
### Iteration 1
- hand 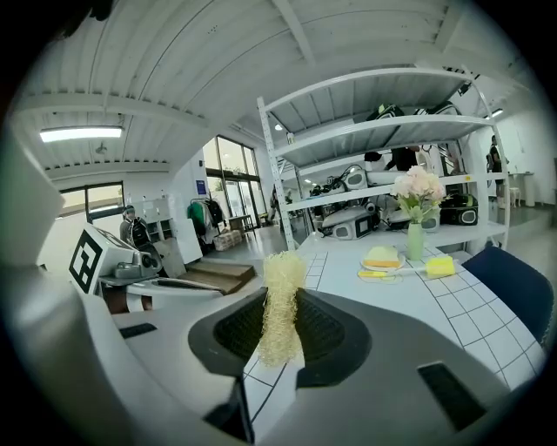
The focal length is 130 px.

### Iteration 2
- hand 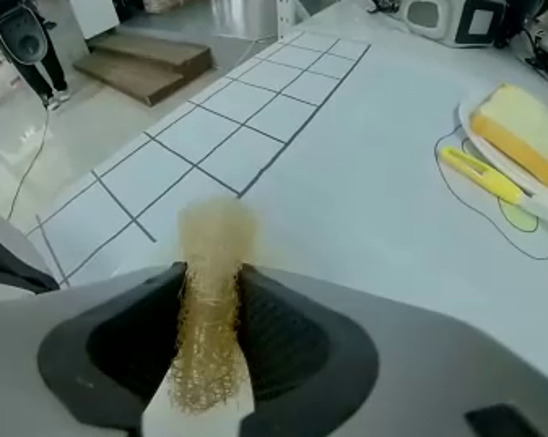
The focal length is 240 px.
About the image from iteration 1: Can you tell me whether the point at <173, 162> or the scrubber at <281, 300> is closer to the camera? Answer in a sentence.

For the point at <173, 162> versus the scrubber at <281, 300>, closer to the camera is the scrubber at <281, 300>.

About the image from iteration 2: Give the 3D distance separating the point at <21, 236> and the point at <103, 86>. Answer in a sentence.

The distance of the point at <21, 236> from the point at <103, 86> is about 2.46 m.

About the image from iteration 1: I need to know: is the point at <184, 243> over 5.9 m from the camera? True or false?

False

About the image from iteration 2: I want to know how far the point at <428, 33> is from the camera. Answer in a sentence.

By my estimate, the point at <428, 33> is 0.56 m from the camera.

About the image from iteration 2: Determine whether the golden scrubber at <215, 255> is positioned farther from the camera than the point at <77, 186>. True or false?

False

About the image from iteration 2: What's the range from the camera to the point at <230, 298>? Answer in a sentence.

The camera sees the point at <230, 298> at a depth of 0.11 m.

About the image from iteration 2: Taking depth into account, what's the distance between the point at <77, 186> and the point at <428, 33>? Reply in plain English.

Straight-line distance, the point at <77, 186> to the point at <428, 33>: 0.91 m.

